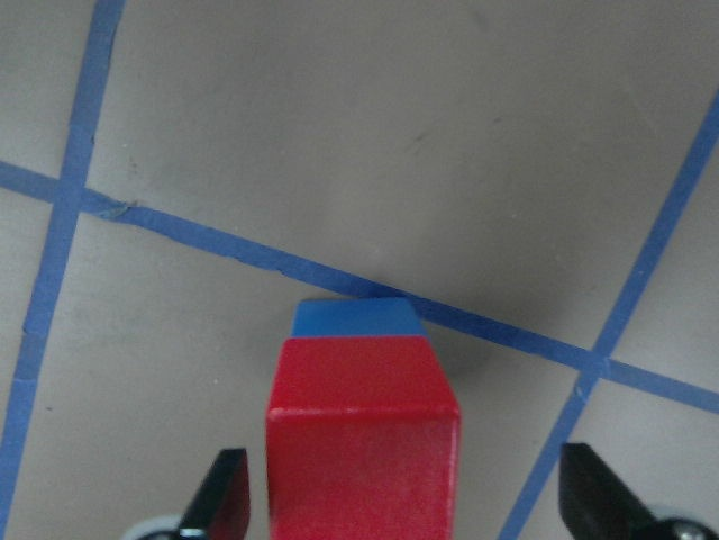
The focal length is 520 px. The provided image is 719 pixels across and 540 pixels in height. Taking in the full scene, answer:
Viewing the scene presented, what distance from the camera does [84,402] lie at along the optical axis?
0.224m

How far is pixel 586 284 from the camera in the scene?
8.88 inches

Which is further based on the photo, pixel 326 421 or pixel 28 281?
pixel 28 281

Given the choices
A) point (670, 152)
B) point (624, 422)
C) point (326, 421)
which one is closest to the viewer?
point (326, 421)

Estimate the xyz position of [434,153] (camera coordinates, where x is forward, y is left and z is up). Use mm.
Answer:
(207, -29, 46)

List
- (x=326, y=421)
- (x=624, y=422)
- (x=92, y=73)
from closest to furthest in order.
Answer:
(x=326, y=421), (x=92, y=73), (x=624, y=422)

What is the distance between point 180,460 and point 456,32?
214mm

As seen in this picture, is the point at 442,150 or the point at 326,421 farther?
the point at 442,150

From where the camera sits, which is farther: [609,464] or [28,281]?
[609,464]

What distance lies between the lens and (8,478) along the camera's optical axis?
0.231 m

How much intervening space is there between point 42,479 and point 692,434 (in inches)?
11.91

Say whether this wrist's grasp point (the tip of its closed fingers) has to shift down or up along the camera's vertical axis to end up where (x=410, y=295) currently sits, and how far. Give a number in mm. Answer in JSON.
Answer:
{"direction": "up", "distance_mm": 47}

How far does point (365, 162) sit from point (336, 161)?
1.2 cm

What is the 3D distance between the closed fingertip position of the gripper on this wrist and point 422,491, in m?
0.025

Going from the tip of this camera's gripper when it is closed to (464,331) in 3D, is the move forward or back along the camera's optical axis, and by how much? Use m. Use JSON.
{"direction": "forward", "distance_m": 0.066}

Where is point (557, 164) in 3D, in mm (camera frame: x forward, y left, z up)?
(212, -79, 43)

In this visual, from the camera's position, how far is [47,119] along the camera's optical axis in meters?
0.195

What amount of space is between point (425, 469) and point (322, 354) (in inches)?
1.86

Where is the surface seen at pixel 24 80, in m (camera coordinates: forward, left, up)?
(0.191, 0.124, 0.070)

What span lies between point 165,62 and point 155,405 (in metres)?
0.141

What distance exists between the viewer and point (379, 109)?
20.2cm

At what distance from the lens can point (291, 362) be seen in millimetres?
158

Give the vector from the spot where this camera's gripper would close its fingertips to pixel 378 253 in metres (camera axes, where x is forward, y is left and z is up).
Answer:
(0.056, 0.005, 0.064)

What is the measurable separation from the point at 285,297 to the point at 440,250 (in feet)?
0.222

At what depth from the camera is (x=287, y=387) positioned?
0.468 feet

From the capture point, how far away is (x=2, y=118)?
0.636ft

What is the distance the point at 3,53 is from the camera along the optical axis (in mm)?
188
